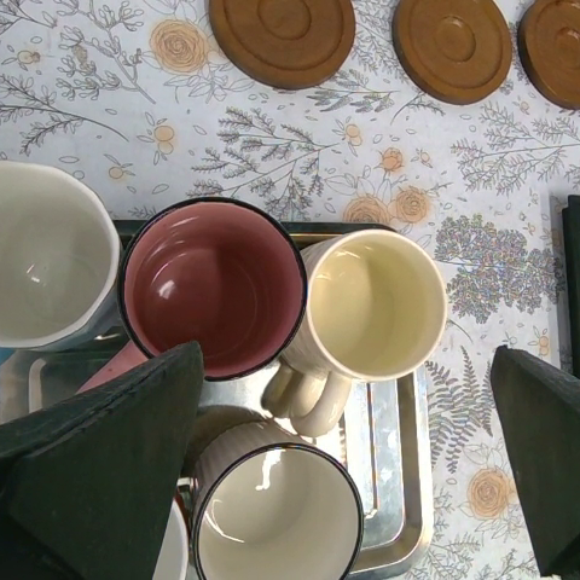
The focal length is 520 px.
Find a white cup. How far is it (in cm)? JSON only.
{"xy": [274, 496], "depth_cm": 35.5}
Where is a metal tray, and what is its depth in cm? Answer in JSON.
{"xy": [378, 440], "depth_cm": 38.8}
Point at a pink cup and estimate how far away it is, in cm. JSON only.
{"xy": [214, 286], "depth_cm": 35.4}
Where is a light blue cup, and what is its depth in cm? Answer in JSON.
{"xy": [7, 241], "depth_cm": 27.6}
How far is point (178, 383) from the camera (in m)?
0.131
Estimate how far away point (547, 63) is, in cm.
46.4
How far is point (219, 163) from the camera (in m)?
0.367
